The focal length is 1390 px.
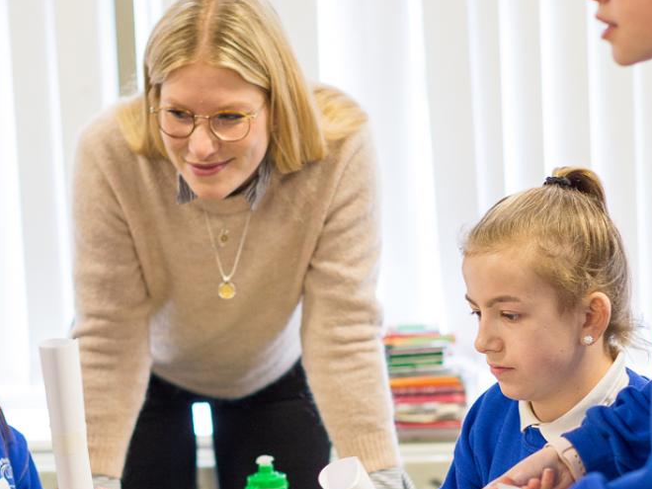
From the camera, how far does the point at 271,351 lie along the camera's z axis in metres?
2.73

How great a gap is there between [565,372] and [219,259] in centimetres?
89

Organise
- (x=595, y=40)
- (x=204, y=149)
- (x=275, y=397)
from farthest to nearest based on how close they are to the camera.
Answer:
(x=595, y=40)
(x=275, y=397)
(x=204, y=149)

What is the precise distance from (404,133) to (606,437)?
5.95 feet

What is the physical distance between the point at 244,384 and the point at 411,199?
0.91 metres

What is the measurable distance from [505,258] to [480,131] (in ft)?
5.38

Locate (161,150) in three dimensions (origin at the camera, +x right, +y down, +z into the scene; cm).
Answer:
(-29, -17, 247)

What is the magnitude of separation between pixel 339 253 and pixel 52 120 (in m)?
1.25

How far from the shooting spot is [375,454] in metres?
2.47

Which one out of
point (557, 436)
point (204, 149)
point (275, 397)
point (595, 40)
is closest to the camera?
point (557, 436)

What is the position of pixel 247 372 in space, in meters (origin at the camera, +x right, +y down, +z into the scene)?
(-0.16, 0.25, 2.74)

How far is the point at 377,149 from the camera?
11.4 ft

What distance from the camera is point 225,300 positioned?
262 cm

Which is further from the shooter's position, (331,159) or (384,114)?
(384,114)

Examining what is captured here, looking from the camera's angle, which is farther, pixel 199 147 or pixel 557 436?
pixel 199 147

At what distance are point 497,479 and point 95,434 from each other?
92 cm

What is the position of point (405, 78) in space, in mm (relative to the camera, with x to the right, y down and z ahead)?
(197, -411, 3453)

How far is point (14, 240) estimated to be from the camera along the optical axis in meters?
3.55

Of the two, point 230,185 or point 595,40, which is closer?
point 230,185

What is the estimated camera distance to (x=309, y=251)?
8.34ft

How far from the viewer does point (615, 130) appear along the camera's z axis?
135 inches

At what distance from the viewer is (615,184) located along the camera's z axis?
3.44 m

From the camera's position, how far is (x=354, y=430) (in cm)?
248
